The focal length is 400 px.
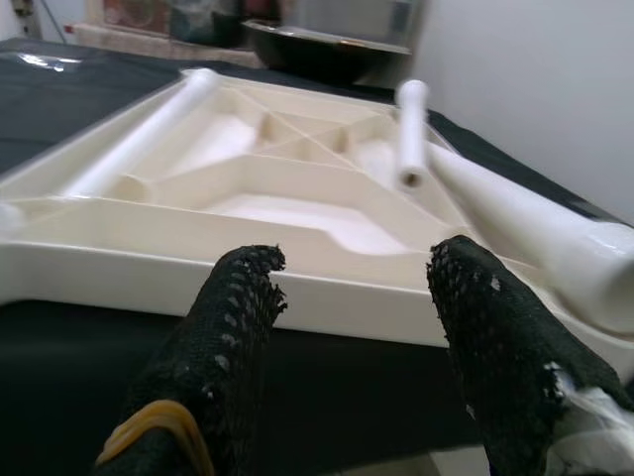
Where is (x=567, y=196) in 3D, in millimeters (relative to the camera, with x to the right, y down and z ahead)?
(318, -46, 499)

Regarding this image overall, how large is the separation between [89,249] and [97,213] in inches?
1.14

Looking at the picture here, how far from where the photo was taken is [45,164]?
21.5 centimetres

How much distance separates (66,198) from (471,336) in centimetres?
17.9

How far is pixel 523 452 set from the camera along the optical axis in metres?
0.061

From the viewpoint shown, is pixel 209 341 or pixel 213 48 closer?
pixel 209 341

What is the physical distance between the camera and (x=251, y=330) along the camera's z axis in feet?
0.239

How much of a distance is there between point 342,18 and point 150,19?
0.469 meters

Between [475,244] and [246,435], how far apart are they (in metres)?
0.062

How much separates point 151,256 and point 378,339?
0.348 ft

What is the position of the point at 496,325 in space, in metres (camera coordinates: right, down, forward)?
(0.031, 0.016, 0.068)

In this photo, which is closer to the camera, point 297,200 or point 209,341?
point 209,341

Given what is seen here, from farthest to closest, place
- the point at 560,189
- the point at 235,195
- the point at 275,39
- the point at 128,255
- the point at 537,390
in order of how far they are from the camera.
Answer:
the point at 275,39
the point at 560,189
the point at 235,195
the point at 128,255
the point at 537,390

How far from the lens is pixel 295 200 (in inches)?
11.74

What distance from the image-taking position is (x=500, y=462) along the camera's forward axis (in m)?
0.065

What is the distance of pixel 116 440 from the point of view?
55 millimetres

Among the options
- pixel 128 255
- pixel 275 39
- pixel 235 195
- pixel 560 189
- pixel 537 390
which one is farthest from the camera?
pixel 275 39

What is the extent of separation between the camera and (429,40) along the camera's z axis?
0.844 meters

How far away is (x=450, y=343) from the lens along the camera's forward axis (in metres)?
0.085

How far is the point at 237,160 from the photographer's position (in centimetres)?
27.7

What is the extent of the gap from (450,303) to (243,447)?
5.0cm

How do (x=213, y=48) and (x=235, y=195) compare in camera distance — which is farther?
(x=213, y=48)

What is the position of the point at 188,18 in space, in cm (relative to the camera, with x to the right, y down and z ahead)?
(-30.6, -51.7, 95.3)
